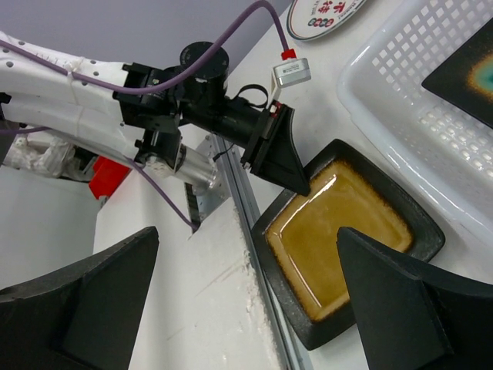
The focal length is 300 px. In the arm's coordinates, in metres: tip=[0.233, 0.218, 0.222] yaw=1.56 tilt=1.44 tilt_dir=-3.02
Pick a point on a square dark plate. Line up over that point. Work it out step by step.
Square dark plate: pixel (428, 238)
Going straight down, the gripper lands at: (411, 298)
Gap right in the image ≈ 0.034 m
Gap up in the image ≈ 0.048 m
Image right, in the arm's axes = (cos(yaw), sin(yaw)) = (cos(1.56), sin(1.56)) = (0.011, 1.000)
Image up, in the arm's axes = (-sin(yaw), cos(yaw)) = (-1.000, 0.011)
Move = gap right · image right + gap up · image up = 0.034 · (0.011, 1.000) + 0.048 · (-1.000, 0.011) = (-0.048, 0.035) m
New position = tip + move = (0.233, 0.218) + (-0.048, 0.035) = (0.185, 0.253) m
Length of the move = √((-0.048)² + 0.035²) = 0.059 m
Lined up already (within 0.02 m)? 0.059 ≥ 0.02, so no
